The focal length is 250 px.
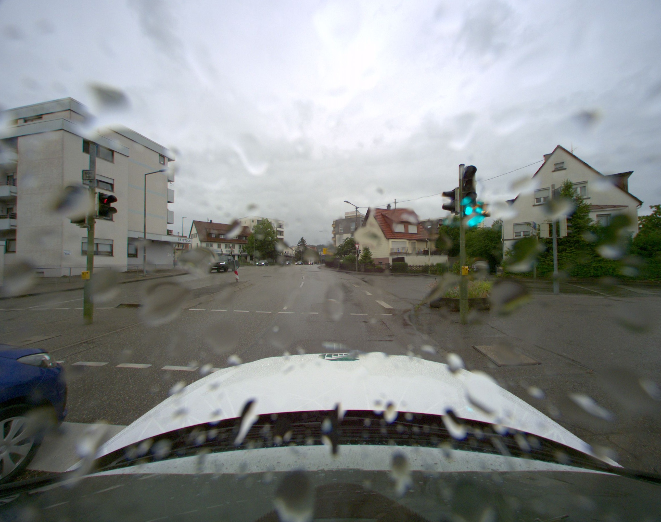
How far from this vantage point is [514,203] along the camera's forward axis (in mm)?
23064

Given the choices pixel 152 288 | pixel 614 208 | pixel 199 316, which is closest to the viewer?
pixel 199 316

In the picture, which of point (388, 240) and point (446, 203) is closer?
point (446, 203)

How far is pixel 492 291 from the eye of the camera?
7.62 m

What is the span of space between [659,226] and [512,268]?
16.4m

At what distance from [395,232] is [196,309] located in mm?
29486

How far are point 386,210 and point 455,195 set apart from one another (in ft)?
105

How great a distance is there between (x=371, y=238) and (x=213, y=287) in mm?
26897

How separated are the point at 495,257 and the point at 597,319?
2756cm

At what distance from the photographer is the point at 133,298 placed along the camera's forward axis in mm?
9552

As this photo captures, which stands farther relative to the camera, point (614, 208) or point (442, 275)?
point (614, 208)

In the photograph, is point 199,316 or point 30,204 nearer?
point 199,316

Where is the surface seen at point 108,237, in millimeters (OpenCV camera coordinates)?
(-21277, -2009, 23245)

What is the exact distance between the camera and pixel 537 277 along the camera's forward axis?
63.6ft

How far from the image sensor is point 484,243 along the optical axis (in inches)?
1103

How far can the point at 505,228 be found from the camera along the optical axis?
2349 cm

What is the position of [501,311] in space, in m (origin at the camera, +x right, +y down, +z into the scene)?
(4.25, 1.32, 6.32)

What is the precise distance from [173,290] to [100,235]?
17765 millimetres

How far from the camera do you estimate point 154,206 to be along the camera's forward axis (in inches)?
1172

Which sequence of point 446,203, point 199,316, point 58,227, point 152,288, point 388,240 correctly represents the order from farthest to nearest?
point 388,240 > point 58,227 > point 152,288 > point 199,316 > point 446,203

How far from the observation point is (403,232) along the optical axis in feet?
113

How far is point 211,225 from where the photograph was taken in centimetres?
7545

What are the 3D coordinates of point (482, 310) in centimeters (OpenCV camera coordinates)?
(390, 133, 654)
